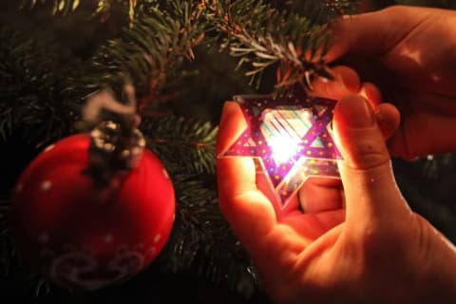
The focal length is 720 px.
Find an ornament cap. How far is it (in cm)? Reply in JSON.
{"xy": [114, 150], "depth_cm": 30.7}
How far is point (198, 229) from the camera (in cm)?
41.8
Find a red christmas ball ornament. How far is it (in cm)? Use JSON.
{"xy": [91, 214], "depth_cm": 30.5}
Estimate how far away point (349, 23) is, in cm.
44.5
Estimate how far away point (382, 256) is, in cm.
37.6
